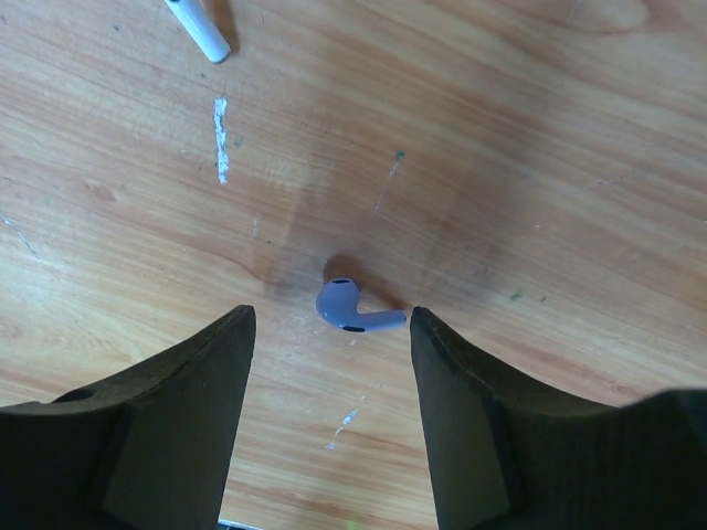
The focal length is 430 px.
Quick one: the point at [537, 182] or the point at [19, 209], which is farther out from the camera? point at [19, 209]
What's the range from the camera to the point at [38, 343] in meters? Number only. 0.196
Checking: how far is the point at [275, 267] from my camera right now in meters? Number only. 0.152
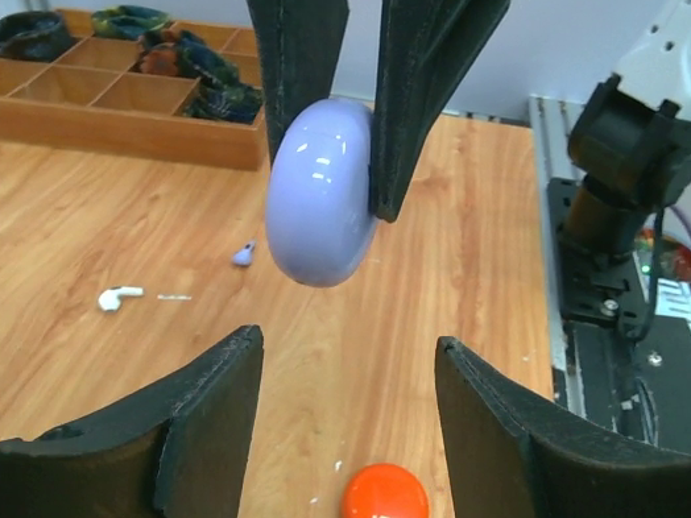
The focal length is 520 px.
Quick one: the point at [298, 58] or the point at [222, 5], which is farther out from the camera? point at [222, 5]
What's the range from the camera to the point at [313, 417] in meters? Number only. 0.337
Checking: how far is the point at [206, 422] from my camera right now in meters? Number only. 0.096
